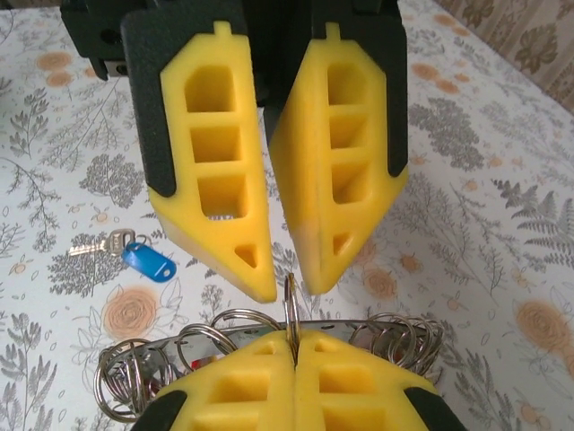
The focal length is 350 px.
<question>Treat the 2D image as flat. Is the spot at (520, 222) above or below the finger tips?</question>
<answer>Above.</answer>
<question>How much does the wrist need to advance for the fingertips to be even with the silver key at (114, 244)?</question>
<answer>7.6 in.</answer>
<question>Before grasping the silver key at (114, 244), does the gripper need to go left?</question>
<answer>Yes.</answer>
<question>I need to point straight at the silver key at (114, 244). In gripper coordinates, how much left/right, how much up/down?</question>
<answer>Left: 5.9 in, down: 3.1 in.</answer>
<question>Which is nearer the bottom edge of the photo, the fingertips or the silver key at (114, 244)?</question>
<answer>The fingertips.</answer>
